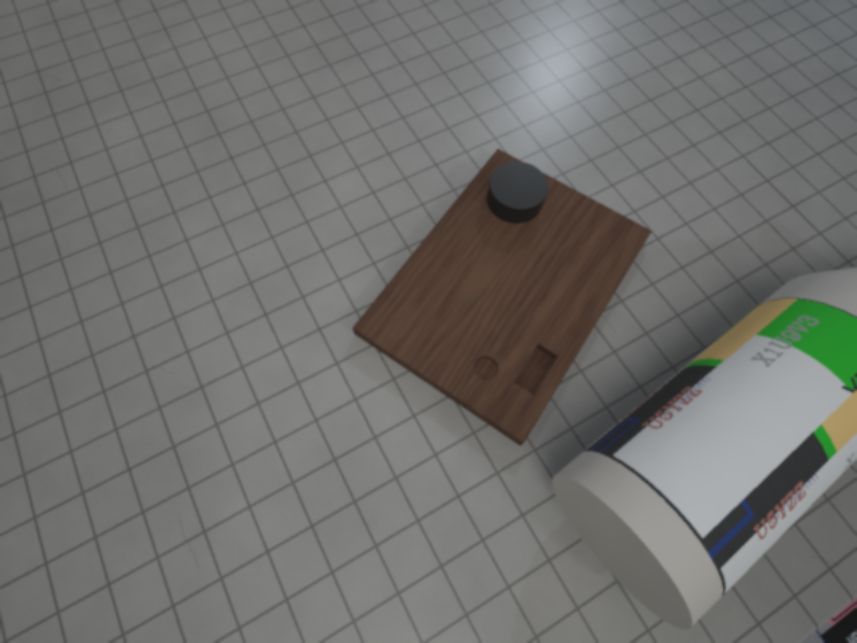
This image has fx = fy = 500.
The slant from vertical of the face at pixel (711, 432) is 67°.
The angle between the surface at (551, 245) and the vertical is 90°.
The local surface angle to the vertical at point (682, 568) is 72°.
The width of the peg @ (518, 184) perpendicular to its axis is 3 centimetres.
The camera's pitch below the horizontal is 67°.
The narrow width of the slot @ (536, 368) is 1 centimetre.
